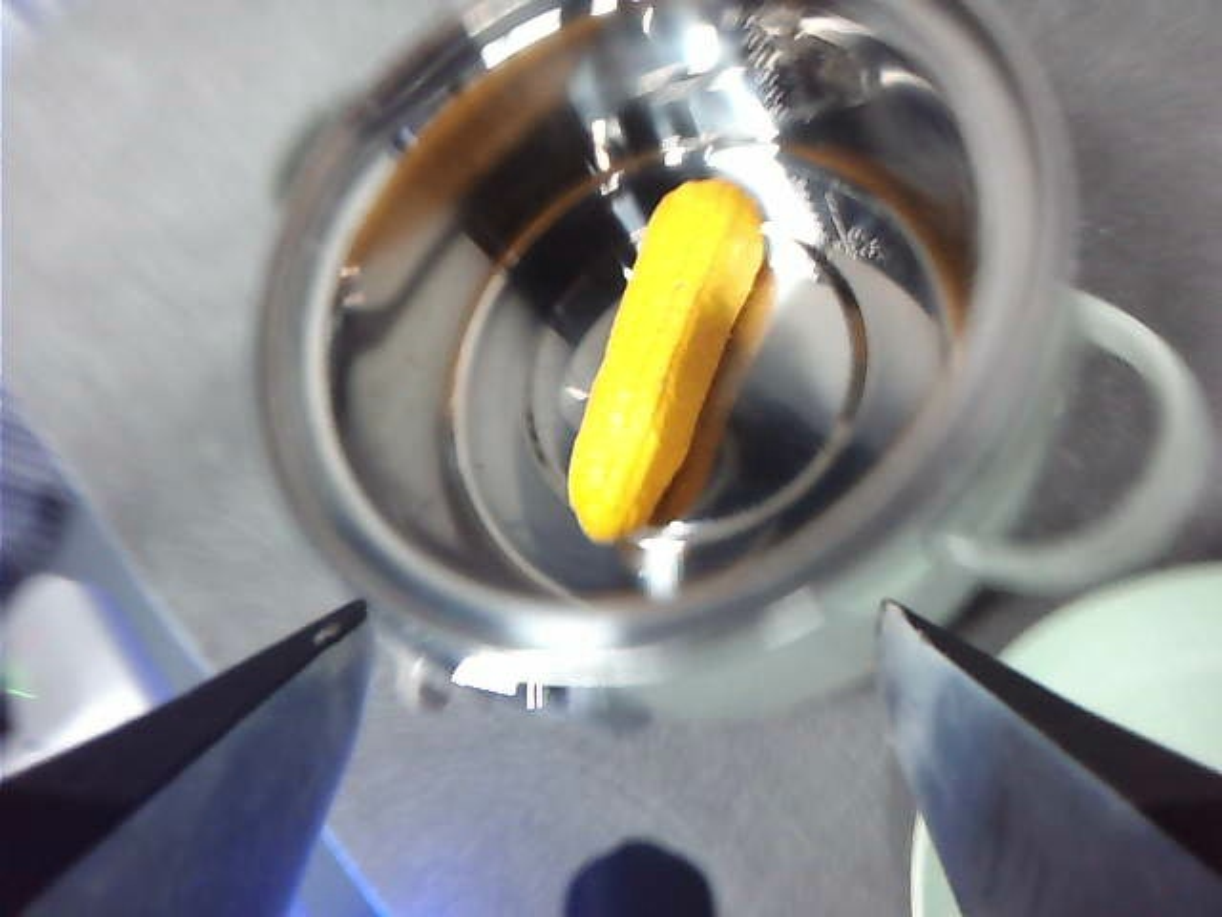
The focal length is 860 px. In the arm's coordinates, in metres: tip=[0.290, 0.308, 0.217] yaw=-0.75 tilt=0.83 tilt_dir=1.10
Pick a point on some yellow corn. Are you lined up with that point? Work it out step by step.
Yellow corn: at (667, 352)
Spot straight below the gripper: (784, 748)
Gap right in the picture ≈ -0.021 m
Gap up in the picture ≈ 0.119 m
Picture right, in the arm's axes = (cos(yaw), sin(yaw)) = (cos(-0.75), sin(-0.75)) = (0.732, -0.682)
Picture up, in the arm's axes = (-sin(yaw), cos(yaw)) = (0.682, 0.732)
Move = gap right × picture right + gap up × picture up = -0.021 × (0.732, -0.682) + 0.119 × (0.682, 0.732) = (0.066, 0.101) m
Target = tip + move = (0.290, 0.308) + (0.066, 0.101) = (0.356, 0.409) m
Length of the move = √(0.066² + 0.101²) = 0.121 m
Lined up (within 0.02 m)? 0.121 ≥ 0.02, so no
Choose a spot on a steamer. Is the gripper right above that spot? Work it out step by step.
Steamer: at (289, 384)
Spot straight below the gripper: (784, 748)
Gap right in the picture ≈ -0.125 m
Gap up in the picture ≈ 0.095 m
Picture right, in the arm's axes = (cos(yaw), sin(yaw)) = (cos(-0.75), sin(-0.75)) = (0.732, -0.682)
Picture up, in the arm's axes = (-sin(yaw), cos(yaw)) = (0.682, 0.732)
Move = gap right × picture right + gap up × picture up = -0.125 × (0.732, -0.682) + 0.095 × (0.682, 0.732) = (-0.027, 0.155) m
Target = tip + move = (0.290, 0.308) + (-0.027, 0.155) = (0.263, 0.463) m
Length of the move = √((-0.027)² + 0.155²) = 0.157 m
Lined up (within 0.02 m)? 0.157 ≥ 0.02, so no
